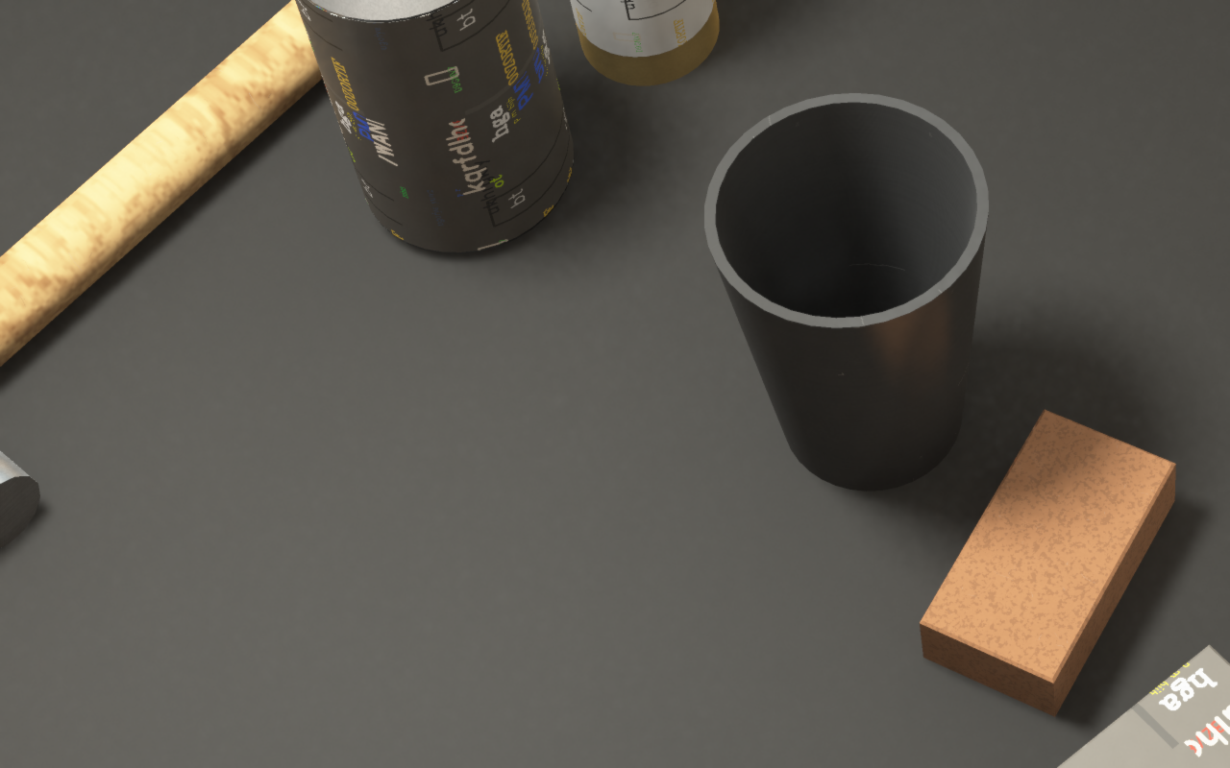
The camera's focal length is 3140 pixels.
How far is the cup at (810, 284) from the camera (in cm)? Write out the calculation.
Actual span: about 6.9 cm
Edge pixels: (720, 273), (975, 306)
Span in the image = sqrt((975 - 720)^2 + (306 - 273)^2) = 257 px
Distance from the camera = focal length * actual span / span in the image = 3140 * 6.9 / 257 = 84.3 cm
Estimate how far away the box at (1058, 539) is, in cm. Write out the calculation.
Actual span: about 7.7 cm
Edge pixels: (980, 682), (1114, 439)
Span in the image = sqrt((1114 - 980)^2 + (682 - 439)^2) = 277 px
Distance from the camera = focal length * actual span / span in the image = 3140 * 7.7 / 277 = 87.3 cm
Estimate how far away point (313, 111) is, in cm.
98.8
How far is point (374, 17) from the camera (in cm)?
85.1
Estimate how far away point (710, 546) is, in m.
0.89
